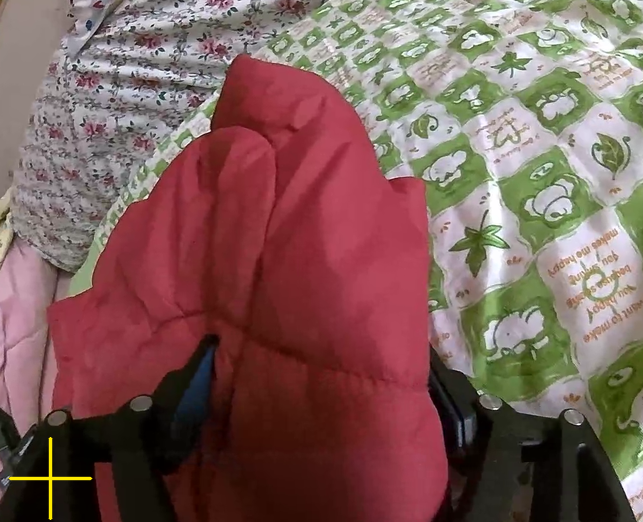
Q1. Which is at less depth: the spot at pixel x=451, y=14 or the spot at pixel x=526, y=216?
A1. spot at pixel x=526, y=216

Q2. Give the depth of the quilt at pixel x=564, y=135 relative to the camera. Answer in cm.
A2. 10.8

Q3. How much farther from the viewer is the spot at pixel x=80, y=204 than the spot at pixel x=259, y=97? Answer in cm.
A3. 45.4

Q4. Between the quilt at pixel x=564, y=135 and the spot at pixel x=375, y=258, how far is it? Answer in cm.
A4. 11.7

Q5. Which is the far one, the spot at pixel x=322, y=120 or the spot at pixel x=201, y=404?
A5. spot at pixel x=322, y=120

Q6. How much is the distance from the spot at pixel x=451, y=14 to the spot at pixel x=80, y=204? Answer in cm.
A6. 80.2

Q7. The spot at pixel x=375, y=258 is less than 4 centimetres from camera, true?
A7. No

